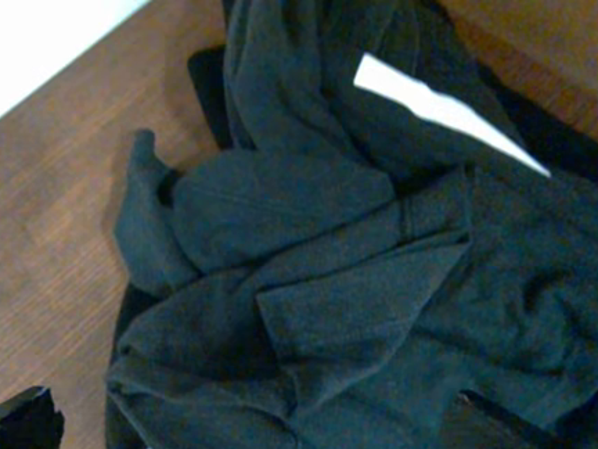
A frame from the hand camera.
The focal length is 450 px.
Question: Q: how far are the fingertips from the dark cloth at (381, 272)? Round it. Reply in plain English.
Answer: The distance separating the dark cloth at (381, 272) from the fingertips is 9 centimeters.

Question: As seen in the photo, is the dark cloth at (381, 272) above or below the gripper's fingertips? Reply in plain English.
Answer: The dark cloth at (381, 272) appears above the gripper's fingertips in the photo.

